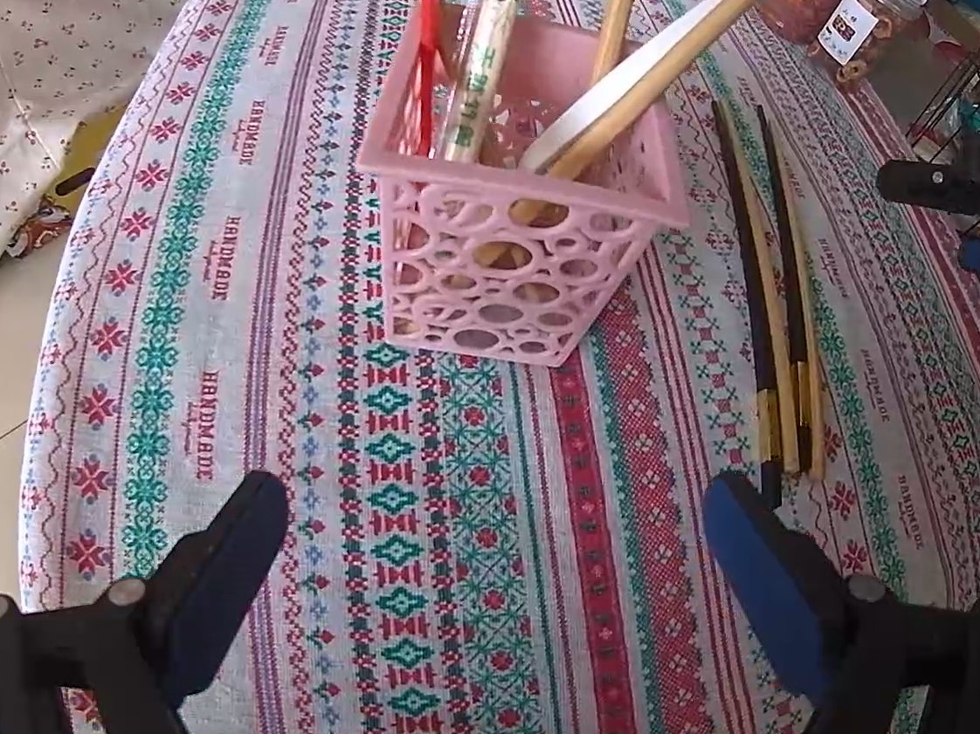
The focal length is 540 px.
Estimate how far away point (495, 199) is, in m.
0.122
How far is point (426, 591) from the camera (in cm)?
16.3
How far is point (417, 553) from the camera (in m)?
0.168
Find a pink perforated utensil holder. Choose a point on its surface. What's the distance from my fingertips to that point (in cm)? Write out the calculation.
Where the fingertips would meet: at (492, 470), depth ≈ 13.1 cm
Pink perforated utensil holder: at (446, 303), depth ≈ 16.8 cm
Ahead = object depth − fingertip depth = 16.8 − 13.1 = 3.7 cm
Right of the fingertips ≈ -1.4 cm
Down from the fingertips ≈ -4.3 cm
Total distance = √(ahead² + right² + down²) = √(3.7² + (-1.4)² + (-4.3)²) = 5.8 cm
